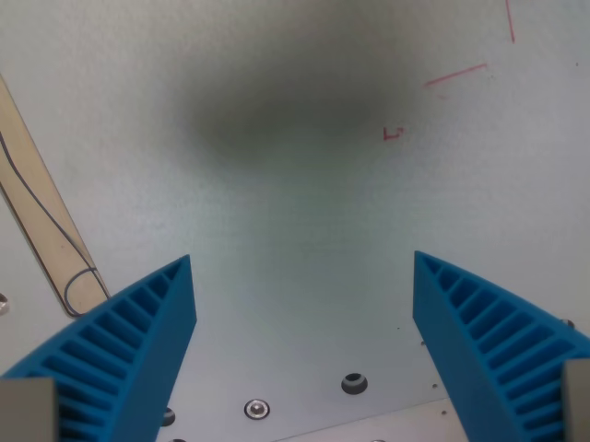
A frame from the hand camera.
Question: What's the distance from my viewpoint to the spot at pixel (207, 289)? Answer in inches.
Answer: 14.3 inches.

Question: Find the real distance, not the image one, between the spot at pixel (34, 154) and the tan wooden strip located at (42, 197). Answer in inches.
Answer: 1.0 inches.

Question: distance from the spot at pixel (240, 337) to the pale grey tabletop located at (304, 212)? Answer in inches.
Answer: 4.0 inches.

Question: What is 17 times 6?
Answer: It's 102.

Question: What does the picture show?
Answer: A robot gripper with two blue ribbed fingers is held over a mostly bare, pale grey surface with a few red marks, a wooden strip and a dark cable at the left, and some holes near the bottom edge.

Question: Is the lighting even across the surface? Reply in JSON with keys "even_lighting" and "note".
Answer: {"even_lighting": false, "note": "a dark shadow falls across the upper middle"}

